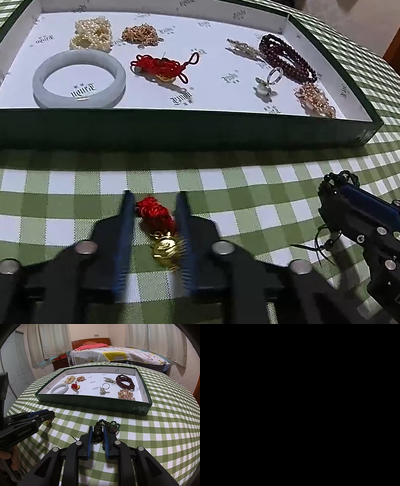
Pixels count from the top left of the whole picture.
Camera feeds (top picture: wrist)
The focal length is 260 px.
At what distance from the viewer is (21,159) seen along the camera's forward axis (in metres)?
0.12

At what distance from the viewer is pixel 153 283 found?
108 millimetres

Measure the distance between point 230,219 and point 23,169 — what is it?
0.12m

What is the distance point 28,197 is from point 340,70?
0.984ft

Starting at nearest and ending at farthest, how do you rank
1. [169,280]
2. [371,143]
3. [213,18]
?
[169,280] → [371,143] → [213,18]

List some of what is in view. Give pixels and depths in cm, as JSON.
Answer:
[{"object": "matching red charm", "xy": [162, 67], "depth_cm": 17.7}]

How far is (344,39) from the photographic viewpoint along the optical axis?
46.5cm

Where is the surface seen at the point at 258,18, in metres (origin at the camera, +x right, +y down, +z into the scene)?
(0.085, -0.186, 0.294)

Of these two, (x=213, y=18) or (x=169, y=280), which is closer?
(x=169, y=280)

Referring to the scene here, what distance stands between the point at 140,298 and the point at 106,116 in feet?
0.29

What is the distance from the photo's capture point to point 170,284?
110mm

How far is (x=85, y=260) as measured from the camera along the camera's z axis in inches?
2.76

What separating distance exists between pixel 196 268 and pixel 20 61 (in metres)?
0.20

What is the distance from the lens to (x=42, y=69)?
151 mm

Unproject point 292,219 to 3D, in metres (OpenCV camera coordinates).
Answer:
(0.058, 0.036, 0.149)

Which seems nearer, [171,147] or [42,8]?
[171,147]

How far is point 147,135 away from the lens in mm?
134

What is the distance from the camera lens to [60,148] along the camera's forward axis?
12.9 cm
